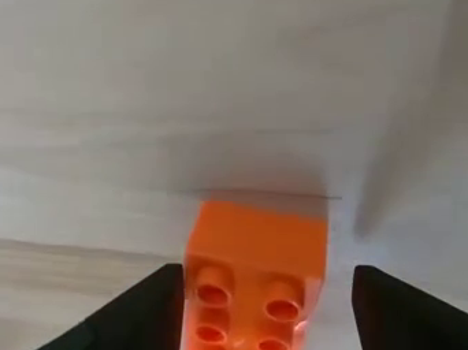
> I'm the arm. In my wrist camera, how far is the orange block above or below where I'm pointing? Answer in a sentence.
It's 0.3 centimetres down.
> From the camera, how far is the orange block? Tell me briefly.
Estimated at 10.3 centimetres.
